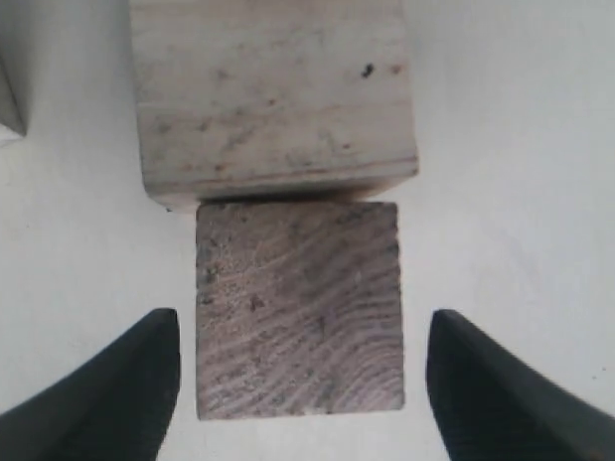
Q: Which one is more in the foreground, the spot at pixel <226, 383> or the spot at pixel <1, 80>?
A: the spot at pixel <226, 383>
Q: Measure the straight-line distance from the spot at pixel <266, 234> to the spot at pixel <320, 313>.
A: around 22 mm
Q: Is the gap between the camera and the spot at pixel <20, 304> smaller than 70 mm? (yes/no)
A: no
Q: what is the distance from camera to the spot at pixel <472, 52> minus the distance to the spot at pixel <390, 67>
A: around 66 mm
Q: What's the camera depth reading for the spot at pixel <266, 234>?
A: around 114 mm
